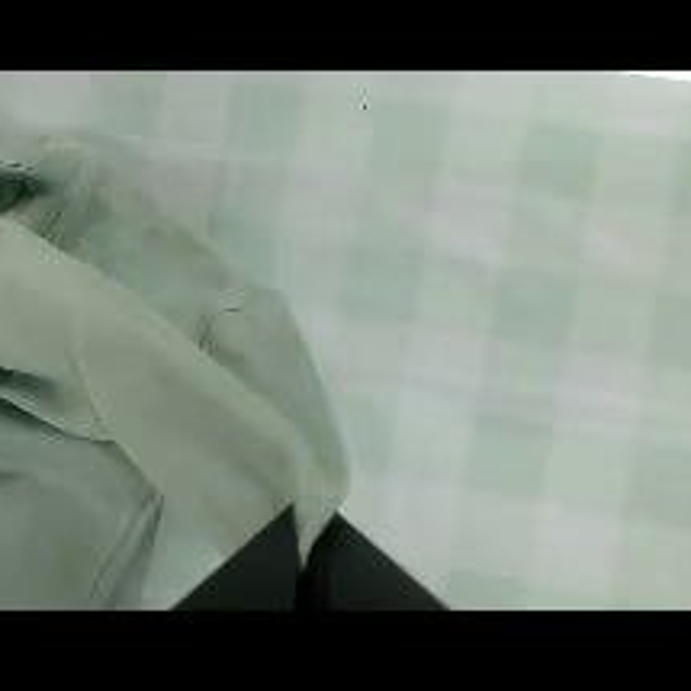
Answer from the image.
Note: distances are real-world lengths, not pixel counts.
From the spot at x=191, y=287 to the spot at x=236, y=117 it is ten centimetres.
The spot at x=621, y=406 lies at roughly thirty-eight centimetres from the camera.
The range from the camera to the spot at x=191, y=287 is thirty-eight centimetres.
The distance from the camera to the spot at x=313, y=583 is eighteen centimetres.
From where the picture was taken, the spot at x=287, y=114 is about forty centimetres away.
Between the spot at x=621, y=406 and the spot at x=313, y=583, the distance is twenty-five centimetres.
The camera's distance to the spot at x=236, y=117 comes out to forty centimetres.
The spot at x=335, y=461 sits thirty-seven centimetres from the camera.
